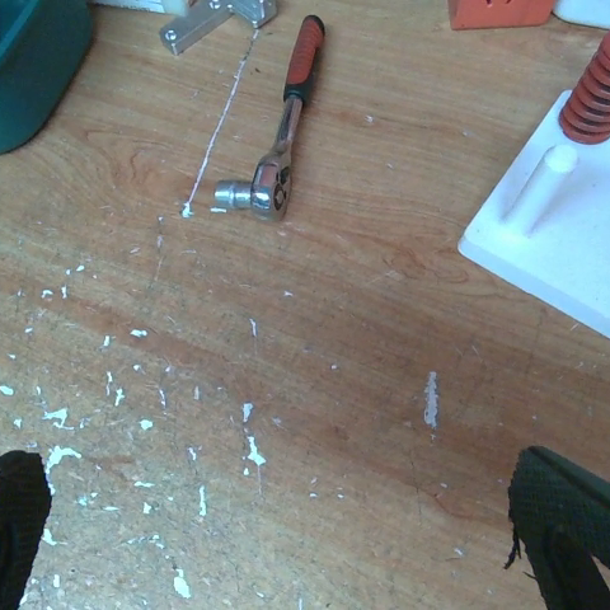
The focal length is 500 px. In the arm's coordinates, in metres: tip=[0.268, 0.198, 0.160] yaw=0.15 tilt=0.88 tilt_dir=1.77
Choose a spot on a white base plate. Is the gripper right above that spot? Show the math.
White base plate: at (601, 257)
Where the gripper would land: (303, 498)
Gap right in the image ~ 0.152 m
Gap up in the image ~ 0.110 m
Image right, in the arm's axes = (cos(yaw), sin(yaw)) = (cos(0.15), sin(0.15)) = (0.989, 0.149)
Image up, in the arm's axes = (-sin(yaw), cos(yaw)) = (-0.149, 0.989)
Move = gap right * image right + gap up * image up = 0.152 * (0.989, 0.149) + 0.110 * (-0.149, 0.989) = (0.134, 0.131) m
Target = tip + move = (0.268, 0.198) + (0.134, 0.131) = (0.402, 0.329) m
Length of the move = sqrt(0.134**2 + 0.131**2) = 0.187 m
Lined up (within 0.02 m)? 0.187 >= 0.02, so no
